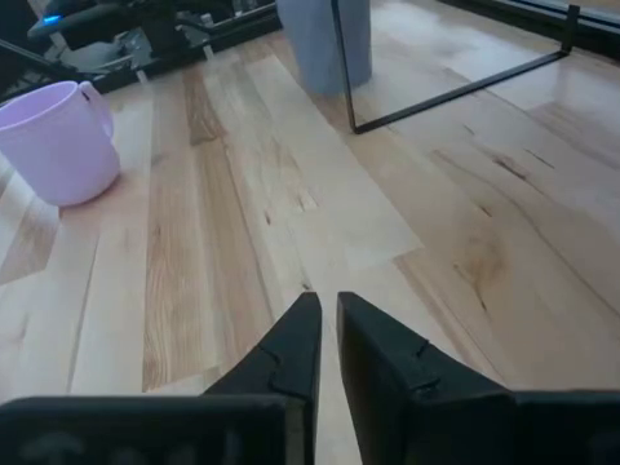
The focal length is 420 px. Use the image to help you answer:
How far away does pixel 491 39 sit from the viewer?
0.44 meters

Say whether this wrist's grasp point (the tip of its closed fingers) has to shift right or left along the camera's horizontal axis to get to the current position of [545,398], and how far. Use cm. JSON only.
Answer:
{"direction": "right", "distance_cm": 1.7}

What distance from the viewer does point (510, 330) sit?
19.9 cm

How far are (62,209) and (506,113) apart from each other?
1.313ft

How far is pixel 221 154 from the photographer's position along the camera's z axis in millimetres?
392

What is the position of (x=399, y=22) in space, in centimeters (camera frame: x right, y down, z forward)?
(11.3, -26.7, 53.8)

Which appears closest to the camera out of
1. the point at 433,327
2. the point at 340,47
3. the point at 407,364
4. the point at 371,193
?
the point at 407,364

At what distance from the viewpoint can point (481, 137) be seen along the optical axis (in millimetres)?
316

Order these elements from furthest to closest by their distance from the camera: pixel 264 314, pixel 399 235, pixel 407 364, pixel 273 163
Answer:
pixel 273 163 > pixel 399 235 > pixel 264 314 > pixel 407 364

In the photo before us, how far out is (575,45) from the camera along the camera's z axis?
1.268 ft

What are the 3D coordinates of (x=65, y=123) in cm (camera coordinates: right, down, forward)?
(-20.6, -9.2, 33.9)

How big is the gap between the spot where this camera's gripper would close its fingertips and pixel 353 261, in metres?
0.15

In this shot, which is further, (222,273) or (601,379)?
(222,273)

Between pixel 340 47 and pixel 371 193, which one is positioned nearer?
pixel 371 193

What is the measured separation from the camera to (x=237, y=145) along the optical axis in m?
0.40

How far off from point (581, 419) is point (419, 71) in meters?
0.43

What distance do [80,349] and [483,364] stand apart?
228mm

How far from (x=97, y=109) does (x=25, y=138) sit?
0.246ft

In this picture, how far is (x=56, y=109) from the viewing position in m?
0.33

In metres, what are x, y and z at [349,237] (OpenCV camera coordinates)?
(0.025, 0.003, 0.270)

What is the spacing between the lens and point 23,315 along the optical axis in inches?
11.26

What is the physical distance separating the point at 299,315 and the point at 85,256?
293 mm

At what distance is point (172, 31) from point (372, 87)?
0.37 metres

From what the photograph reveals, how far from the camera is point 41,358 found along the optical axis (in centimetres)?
25.1

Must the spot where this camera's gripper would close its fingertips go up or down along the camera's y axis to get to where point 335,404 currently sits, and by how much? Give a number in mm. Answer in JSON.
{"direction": "down", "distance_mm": 59}

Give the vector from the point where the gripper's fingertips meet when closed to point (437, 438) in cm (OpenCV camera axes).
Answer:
(1.3, 0.8, -5.3)

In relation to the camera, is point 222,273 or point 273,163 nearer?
point 222,273
